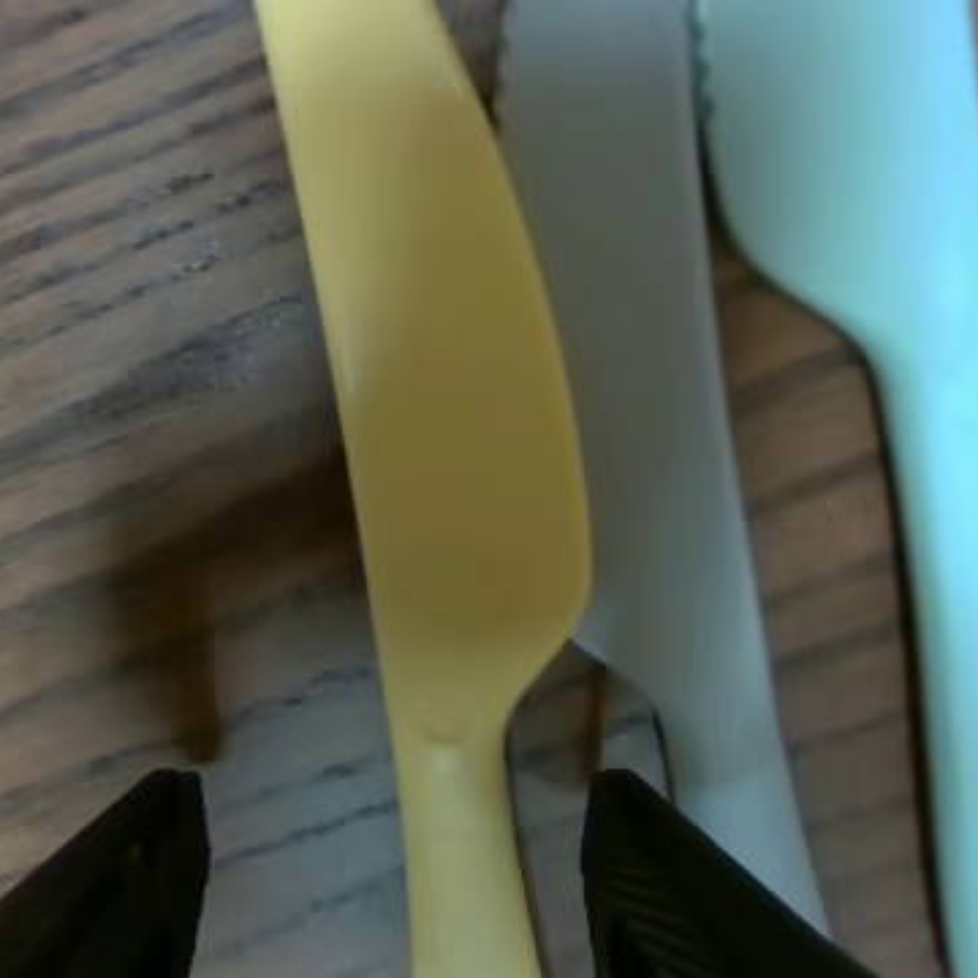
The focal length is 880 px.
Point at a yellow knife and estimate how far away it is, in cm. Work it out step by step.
Location: (441, 465)
Endpoints: (354, 496), (579, 459)
Size in the image = √((579 - 354)² + (496 - 459)²) = 228 px
True size ≈ 2.3 cm
Depth = focal length × true size / size in the image = 880 × 2.3 / 228 = 8.9 cm
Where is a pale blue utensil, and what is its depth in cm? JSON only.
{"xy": [930, 490], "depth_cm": 8.7}
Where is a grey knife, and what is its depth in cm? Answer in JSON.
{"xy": [647, 465], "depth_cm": 8.9}
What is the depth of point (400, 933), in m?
0.111
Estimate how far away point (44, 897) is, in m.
0.065
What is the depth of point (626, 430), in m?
0.089
